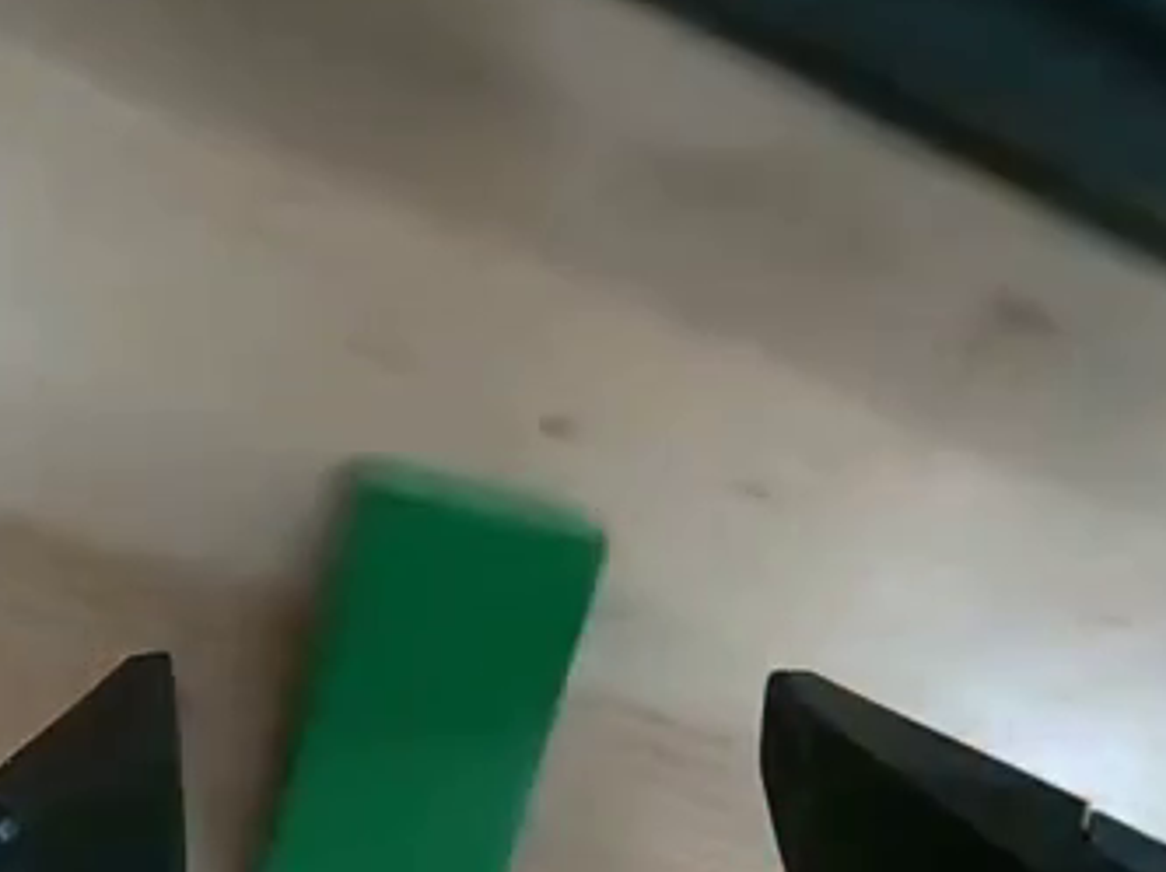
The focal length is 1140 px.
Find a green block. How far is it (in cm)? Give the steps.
Location: (453, 604)
Edge pixels: (281, 802), (504, 863)
Apparent span = sqrt((504 - 281)^2 + (863 - 802)^2) = 231 px
True span: about 2.2 cm
Distance = focal length * true span / apparent span = 1140 * 2.2 / 231 = 10.9 cm
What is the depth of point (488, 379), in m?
0.11
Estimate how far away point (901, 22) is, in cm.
10.3
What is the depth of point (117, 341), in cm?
10.8
